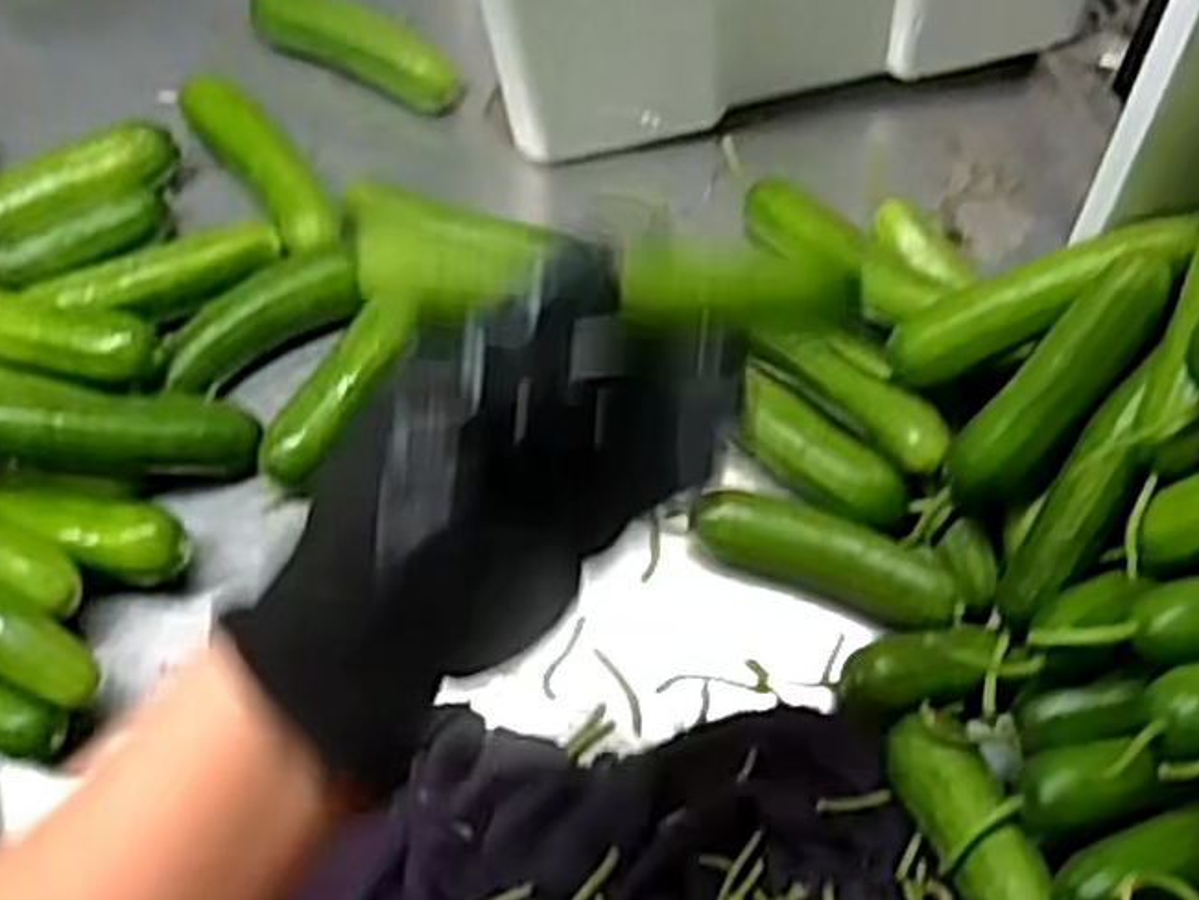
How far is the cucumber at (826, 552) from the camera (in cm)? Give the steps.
Edge pixels: (694, 514), (961, 609)
True size ≈ 12.0 cm
Apparent size = √((961 − 694)² + (609 − 514)²) = 283 px
Focal length ≈ 1320 px
Distance from the camera = focal length × true size / apparent size = 1320 × 12.0 / 283 = 56.0 cm
